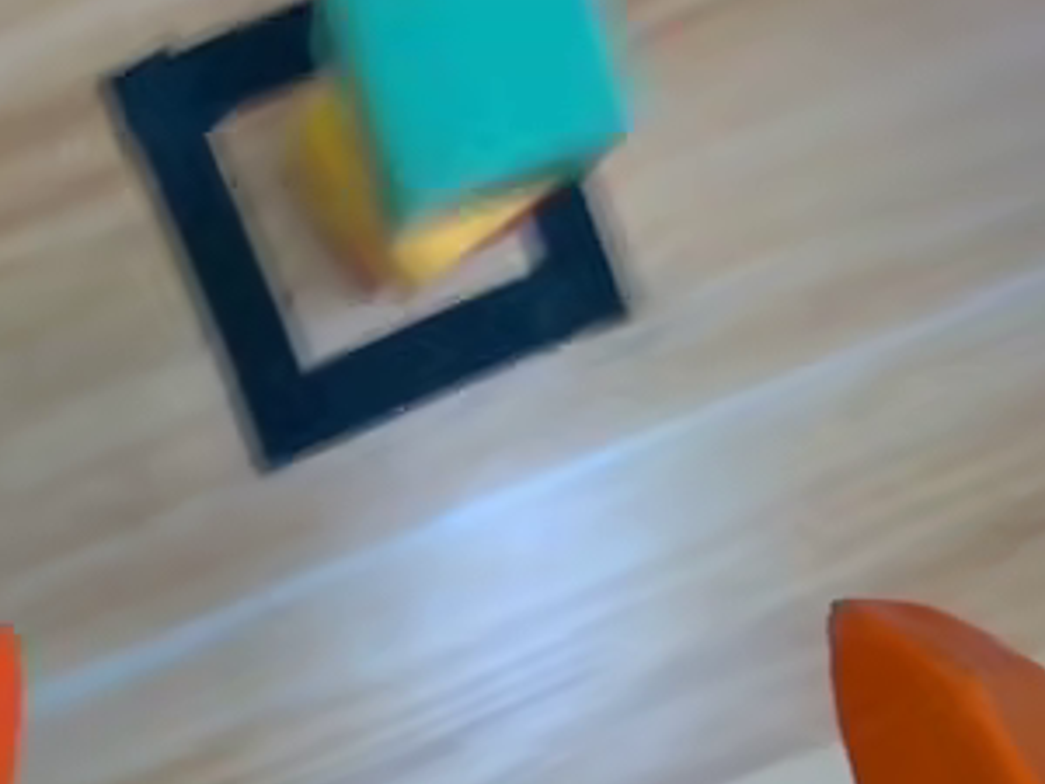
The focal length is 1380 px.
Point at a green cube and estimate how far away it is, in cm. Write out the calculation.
Position in the image: (468, 47)
Edge pixels: (353, 103), (606, 16)
Apparent size = √((606 - 353)² + (103 - 16)²) = 268 px
Actual size ≈ 4.3 cm
Distance = focal length · actual size / apparent size = 1380 · 4.3 / 268 = 22.1 cm
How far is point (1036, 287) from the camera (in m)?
0.347
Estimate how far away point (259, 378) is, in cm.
33.7
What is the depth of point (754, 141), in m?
0.340
